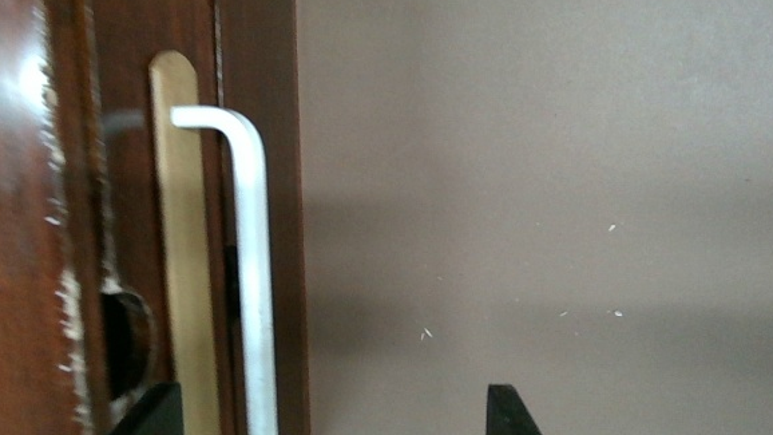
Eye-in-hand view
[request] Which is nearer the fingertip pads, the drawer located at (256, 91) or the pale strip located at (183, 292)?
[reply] The pale strip
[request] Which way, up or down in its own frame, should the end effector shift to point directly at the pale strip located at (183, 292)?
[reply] Up
